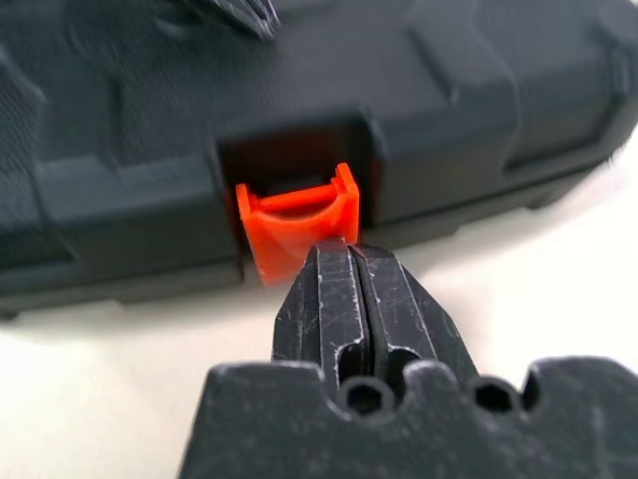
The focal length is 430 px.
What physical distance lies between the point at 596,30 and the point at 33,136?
13.8 cm

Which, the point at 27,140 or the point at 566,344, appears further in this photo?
the point at 566,344

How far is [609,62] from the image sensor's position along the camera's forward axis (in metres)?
0.105

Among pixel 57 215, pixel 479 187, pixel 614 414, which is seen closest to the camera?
pixel 614 414

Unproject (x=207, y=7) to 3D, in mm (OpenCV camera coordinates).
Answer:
(-28, -59, 108)

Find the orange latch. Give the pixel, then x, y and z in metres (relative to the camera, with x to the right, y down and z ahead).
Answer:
[299, 216], at (-0.004, -0.005, 0.095)

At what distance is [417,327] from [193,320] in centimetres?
8.0

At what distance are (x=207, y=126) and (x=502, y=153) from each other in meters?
0.070

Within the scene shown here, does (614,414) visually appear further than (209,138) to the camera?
No

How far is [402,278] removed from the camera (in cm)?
7.4

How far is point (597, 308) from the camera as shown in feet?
0.430

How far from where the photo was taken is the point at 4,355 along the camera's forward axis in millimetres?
121

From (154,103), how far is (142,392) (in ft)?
0.249

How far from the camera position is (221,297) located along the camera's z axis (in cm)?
12.8

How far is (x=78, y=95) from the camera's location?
100 millimetres

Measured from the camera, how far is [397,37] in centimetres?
10.9

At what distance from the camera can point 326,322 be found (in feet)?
0.210

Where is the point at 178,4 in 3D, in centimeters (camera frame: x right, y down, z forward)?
(-3.7, -6.2, 11.3)
